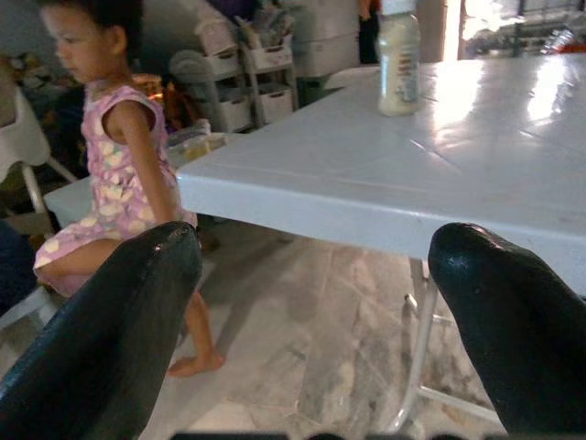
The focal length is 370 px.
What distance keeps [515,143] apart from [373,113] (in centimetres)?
21.6

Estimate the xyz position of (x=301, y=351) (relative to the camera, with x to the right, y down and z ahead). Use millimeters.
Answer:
(17, 405, 1120)

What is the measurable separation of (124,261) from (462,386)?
1045mm

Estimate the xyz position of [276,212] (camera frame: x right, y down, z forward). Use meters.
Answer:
(-0.017, -0.004, 0.328)

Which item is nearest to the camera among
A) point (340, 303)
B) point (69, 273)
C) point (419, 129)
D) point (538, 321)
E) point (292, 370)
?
point (538, 321)

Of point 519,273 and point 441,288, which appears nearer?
point 519,273

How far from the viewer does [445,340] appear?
105.6 cm

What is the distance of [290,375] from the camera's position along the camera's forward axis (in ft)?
3.44

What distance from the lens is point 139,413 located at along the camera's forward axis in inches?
2.66

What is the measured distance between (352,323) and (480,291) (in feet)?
3.83

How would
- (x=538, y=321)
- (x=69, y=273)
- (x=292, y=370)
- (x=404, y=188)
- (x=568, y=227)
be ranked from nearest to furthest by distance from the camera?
(x=538, y=321)
(x=568, y=227)
(x=404, y=188)
(x=69, y=273)
(x=292, y=370)

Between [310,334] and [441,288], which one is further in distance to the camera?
[310,334]

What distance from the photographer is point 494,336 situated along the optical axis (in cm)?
7.7

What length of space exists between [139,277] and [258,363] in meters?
1.12

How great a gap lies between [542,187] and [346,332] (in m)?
0.96

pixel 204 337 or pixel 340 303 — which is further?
pixel 340 303

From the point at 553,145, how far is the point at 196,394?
1.03 metres

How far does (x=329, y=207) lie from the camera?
297 millimetres

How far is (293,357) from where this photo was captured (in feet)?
3.62

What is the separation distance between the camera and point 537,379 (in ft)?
0.21

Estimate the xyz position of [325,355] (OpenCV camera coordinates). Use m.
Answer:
(0.086, 0.406, 1.093)

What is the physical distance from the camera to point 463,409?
0.76 meters

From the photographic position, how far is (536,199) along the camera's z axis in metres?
0.27
